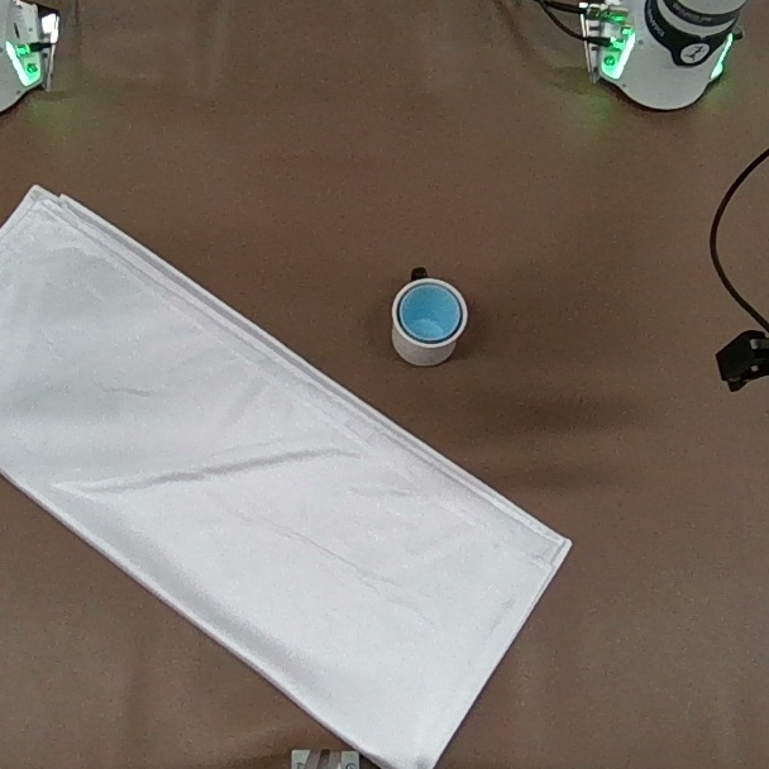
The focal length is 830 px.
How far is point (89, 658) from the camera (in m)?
1.004
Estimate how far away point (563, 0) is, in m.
1.319
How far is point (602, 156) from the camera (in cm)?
122.8
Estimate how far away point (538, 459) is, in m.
1.072
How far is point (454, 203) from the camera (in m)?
1.211
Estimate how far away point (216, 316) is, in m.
1.141
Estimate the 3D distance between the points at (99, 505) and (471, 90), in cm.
81.7
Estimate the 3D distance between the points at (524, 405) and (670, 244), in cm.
32.4
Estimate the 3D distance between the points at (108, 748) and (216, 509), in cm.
30.1
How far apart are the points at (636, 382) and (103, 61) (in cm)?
92.6
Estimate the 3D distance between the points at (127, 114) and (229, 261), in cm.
30.1
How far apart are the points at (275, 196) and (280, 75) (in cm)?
21.0
